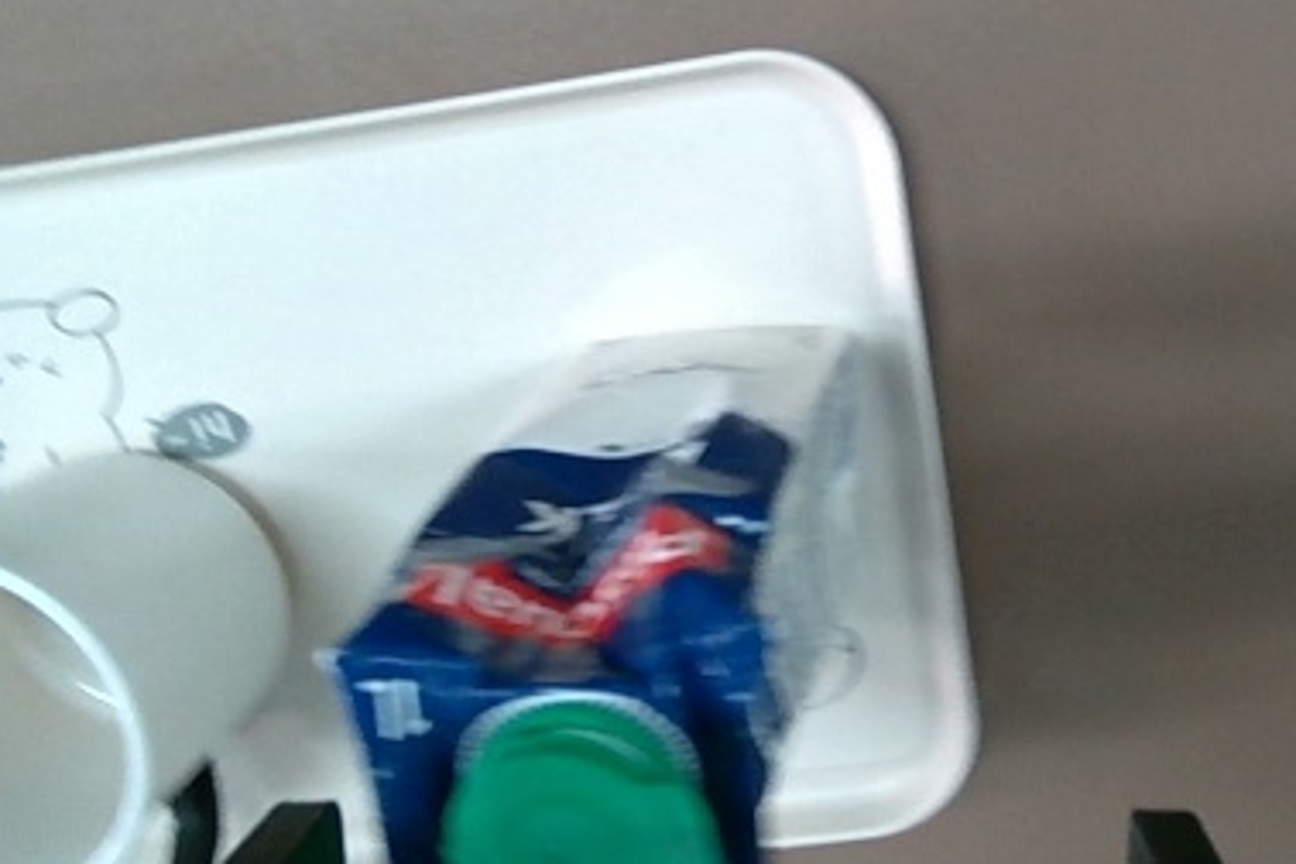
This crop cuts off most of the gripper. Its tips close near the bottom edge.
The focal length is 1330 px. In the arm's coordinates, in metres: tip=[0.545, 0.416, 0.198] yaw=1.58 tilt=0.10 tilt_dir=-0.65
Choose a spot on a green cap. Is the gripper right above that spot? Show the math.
Green cap: at (574, 821)
Going straight down, the gripper lands at: (763, 786)
Gap right in the image: about -0.023 m
Gap up in the image: about -0.001 m
Image right, in the arm's axes = (cos(yaw), sin(yaw)) = (cos(1.58), sin(1.58)) = (-0.009, 1.000)
Image up, in the arm's axes = (-sin(yaw), cos(yaw)) = (-1.000, -0.009)
Move = gap right * image right + gap up * image up = -0.023 * (-0.009, 1.000) + (-0.001) * (-1.000, -0.009) = (0.001, -0.023) m
Target = tip + move = (0.545, 0.416) + (0.001, -0.023) = (0.546, 0.393) m
Distance to move = sqrt(0.001^2 + (-0.023)^2) = 0.023 m
Lined up (within 0.02 m)? 0.023 >= 0.02, so no
